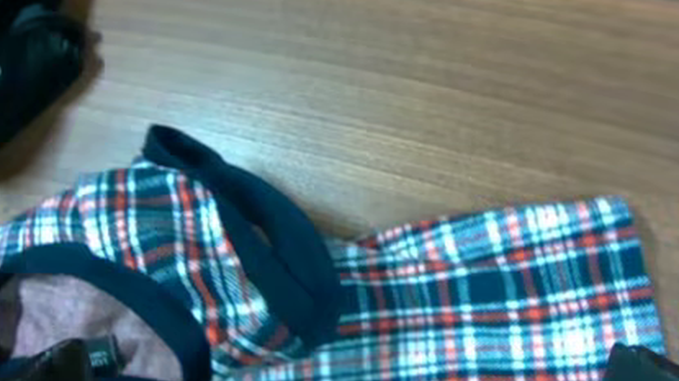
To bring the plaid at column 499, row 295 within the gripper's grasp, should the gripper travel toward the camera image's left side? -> No
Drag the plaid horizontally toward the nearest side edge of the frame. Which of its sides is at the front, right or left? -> Right
